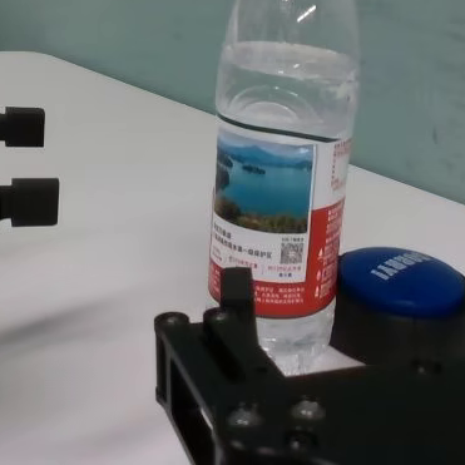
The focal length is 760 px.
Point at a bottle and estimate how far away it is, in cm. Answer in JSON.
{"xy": [281, 127], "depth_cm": 31.6}
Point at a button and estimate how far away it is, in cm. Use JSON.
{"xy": [405, 295], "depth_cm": 37.7}
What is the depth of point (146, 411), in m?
0.34
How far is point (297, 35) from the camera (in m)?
0.31
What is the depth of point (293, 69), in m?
0.31
